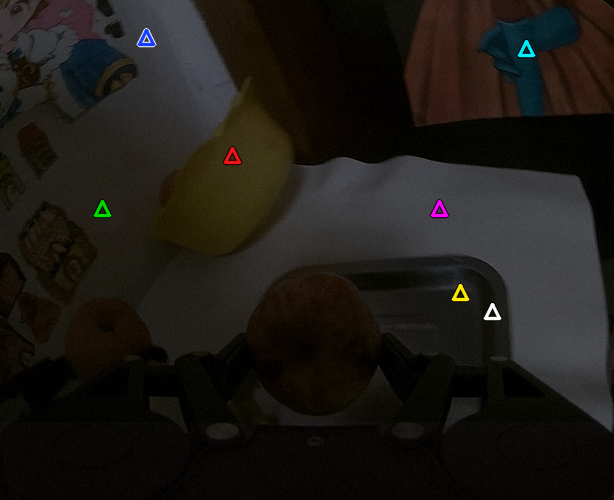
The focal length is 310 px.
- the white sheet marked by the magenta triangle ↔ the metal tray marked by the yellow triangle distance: 0.112 m.
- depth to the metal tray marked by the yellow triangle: 0.221 m.
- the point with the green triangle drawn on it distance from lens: 0.329 m.
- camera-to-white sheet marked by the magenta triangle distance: 0.302 m.
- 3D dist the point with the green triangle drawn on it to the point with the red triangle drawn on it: 0.198 m.
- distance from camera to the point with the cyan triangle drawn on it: 0.416 m.
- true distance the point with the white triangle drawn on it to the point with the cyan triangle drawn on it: 0.582 m.
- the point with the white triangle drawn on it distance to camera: 0.190 m.
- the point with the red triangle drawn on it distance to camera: 0.267 m.
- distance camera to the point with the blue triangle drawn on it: 0.338 m.
